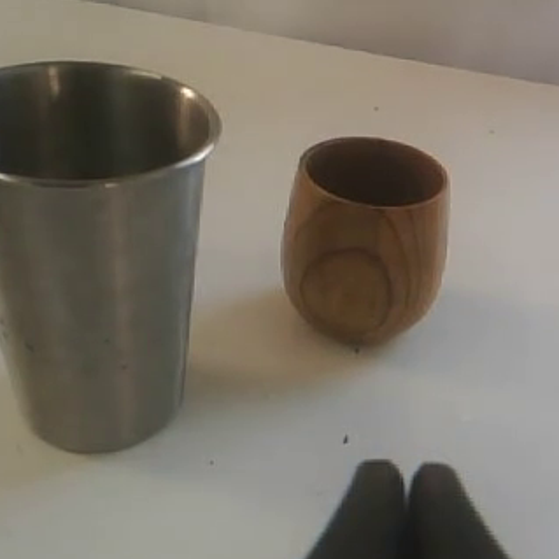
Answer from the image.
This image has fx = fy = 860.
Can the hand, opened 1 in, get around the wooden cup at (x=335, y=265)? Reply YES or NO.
NO
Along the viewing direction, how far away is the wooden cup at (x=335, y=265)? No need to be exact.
14 in
